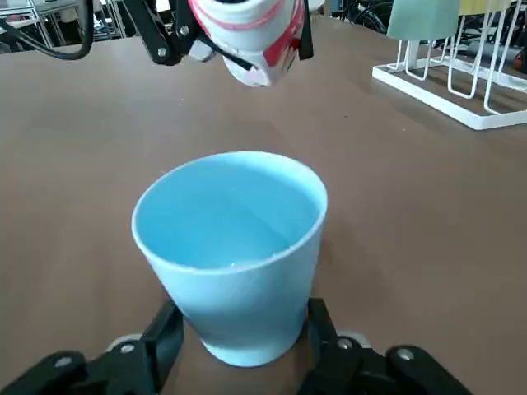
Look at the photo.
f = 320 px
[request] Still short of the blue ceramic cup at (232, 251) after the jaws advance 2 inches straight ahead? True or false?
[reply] false
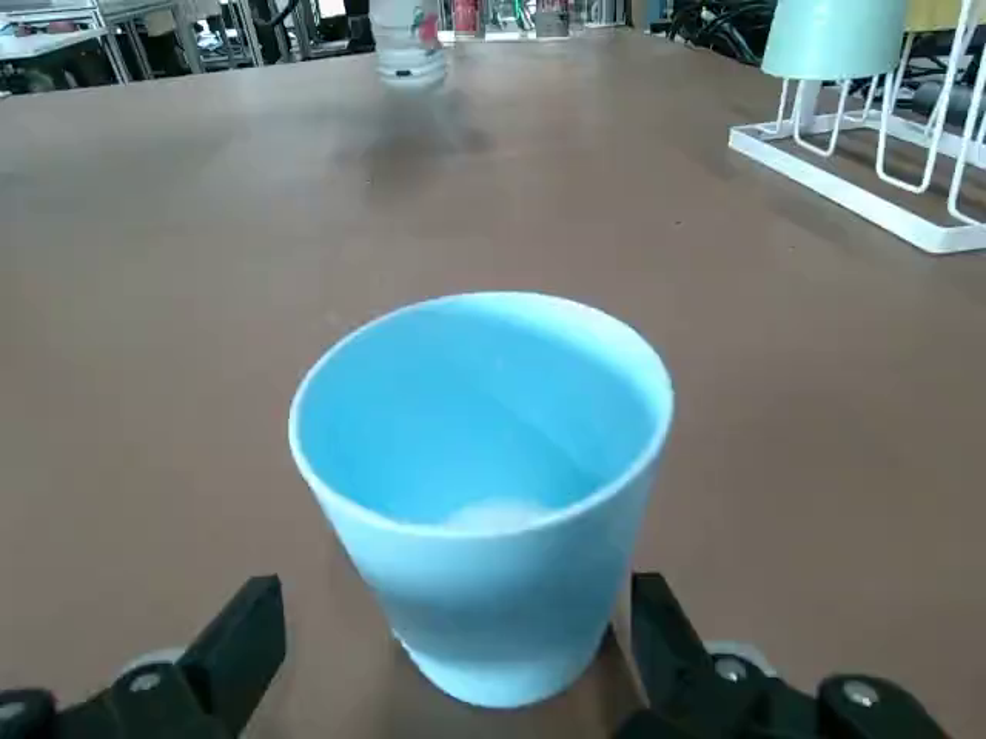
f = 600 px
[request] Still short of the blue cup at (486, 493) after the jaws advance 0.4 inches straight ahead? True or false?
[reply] true
